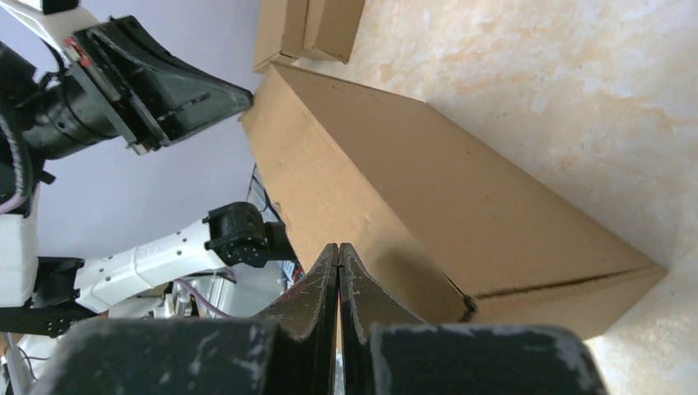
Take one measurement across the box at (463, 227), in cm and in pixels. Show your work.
Physical span ≈ 28.5 cm
Opposite edges: (248, 135), (635, 301)
Apparent span = sqrt((635 - 248)^2 + (301 - 135)^2) = 421 px
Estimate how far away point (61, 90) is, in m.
0.287
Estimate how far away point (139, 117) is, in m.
0.292
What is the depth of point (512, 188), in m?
0.222
